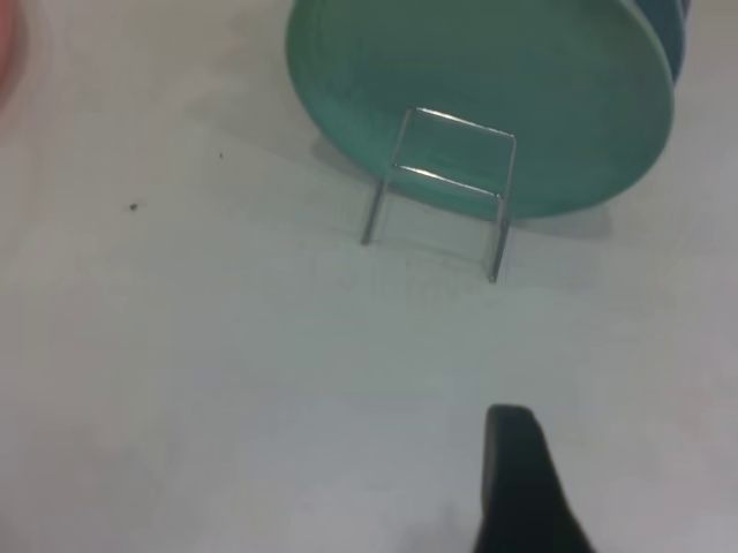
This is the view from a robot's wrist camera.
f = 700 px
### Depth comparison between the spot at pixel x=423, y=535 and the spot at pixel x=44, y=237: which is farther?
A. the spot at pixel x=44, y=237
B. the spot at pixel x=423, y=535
A

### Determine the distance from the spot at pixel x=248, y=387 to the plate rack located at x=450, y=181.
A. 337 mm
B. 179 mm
B

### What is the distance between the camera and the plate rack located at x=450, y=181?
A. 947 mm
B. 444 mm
B

